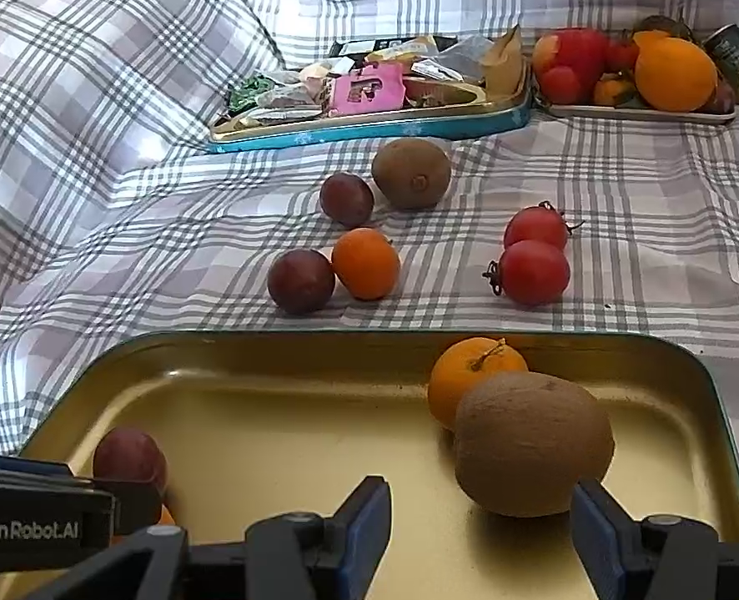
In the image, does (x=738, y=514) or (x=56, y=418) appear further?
(x=56, y=418)

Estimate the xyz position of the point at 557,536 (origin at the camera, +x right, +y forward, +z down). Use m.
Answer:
(0.070, 0.218, 0.091)

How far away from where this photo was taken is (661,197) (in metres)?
0.382

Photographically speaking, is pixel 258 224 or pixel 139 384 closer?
pixel 139 384

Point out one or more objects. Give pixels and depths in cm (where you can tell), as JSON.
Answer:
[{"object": "fruit dish", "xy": [635, 113], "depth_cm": 49.4}, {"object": "kiwi", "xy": [532, 443], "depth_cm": 20.3}, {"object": "stalked orange", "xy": [476, 376]}]

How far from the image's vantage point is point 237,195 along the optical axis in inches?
19.95

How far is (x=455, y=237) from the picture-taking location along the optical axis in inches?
15.23

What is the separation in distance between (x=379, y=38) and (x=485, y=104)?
26.1 cm

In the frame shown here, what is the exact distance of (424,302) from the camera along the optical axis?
0.339 m

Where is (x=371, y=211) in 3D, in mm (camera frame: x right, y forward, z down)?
(1, 413, -59)

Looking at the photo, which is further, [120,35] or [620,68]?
[120,35]

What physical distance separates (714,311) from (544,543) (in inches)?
6.07

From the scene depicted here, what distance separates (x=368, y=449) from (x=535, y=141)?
0.314 metres

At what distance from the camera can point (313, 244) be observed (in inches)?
16.31

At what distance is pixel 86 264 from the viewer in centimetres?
46.0

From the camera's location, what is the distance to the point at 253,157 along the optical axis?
55.1 cm

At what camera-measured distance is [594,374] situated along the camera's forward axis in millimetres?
268

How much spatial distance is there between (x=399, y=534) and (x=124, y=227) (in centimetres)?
37.6
